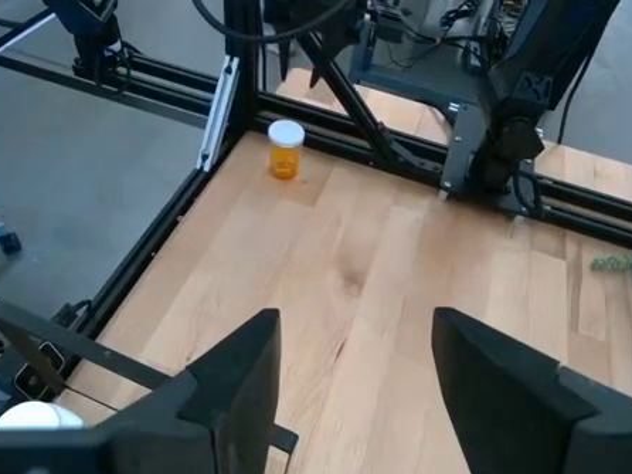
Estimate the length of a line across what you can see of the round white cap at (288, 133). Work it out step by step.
Real span: about 4.5 cm
Endpoints: (268, 133), (303, 133)
Span in the image = 303 - 268 = 35 px
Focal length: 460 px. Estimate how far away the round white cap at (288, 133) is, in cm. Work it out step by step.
Distance = focal length * real span / span in the image = 460 * 4.5 / 35 = 59.1 cm
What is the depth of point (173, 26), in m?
2.334
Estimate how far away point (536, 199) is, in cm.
62.3
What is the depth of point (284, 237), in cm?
56.9
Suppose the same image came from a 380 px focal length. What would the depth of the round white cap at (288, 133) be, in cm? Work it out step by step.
Distance = focal length * real span / span in the image = 380 * 4.5 / 35 = 48.9 cm
